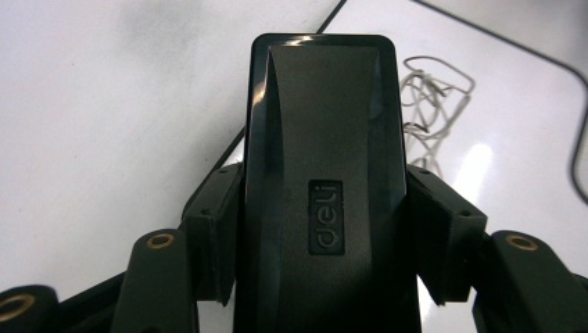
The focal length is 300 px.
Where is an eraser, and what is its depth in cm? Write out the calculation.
Pixel: (322, 188)
Edges: (244, 183), (405, 183)
Span in pixels = 405 − 244 = 161 px
Actual span ≈ 4.3 cm
Distance from the camera = focal length × actual span ÷ span in pixels = 300 × 4.3 ÷ 161 = 8.0 cm
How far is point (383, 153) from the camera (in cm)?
8.1
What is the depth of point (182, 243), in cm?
6.2
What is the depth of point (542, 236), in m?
0.147
